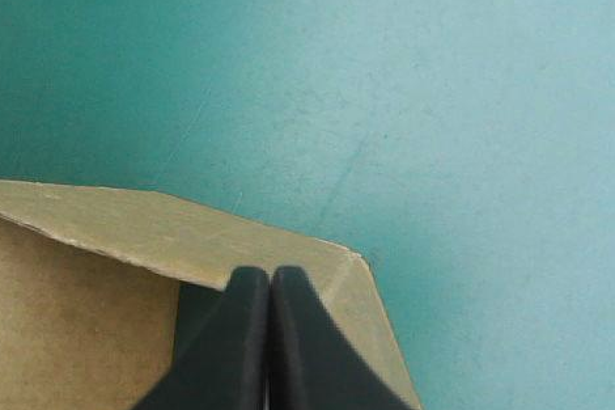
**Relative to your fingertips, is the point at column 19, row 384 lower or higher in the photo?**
lower

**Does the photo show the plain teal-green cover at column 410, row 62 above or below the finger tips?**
above

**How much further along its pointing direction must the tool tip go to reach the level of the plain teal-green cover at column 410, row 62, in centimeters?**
20.9 cm

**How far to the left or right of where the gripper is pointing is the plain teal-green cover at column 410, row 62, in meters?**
0.071 m to the right

